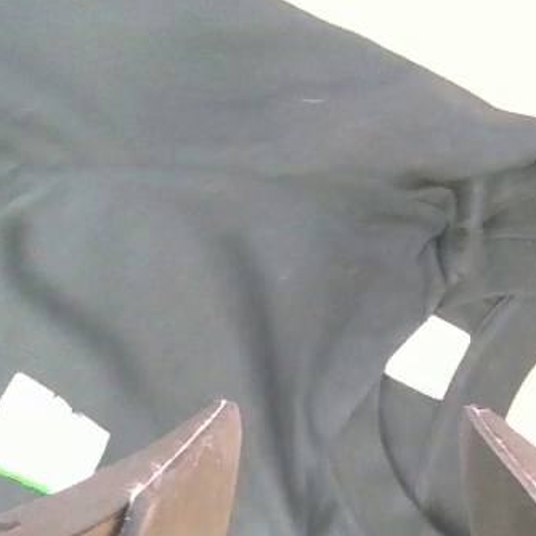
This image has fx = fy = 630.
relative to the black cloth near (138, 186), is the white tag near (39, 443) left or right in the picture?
Left
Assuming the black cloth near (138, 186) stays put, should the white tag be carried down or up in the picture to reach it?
Up
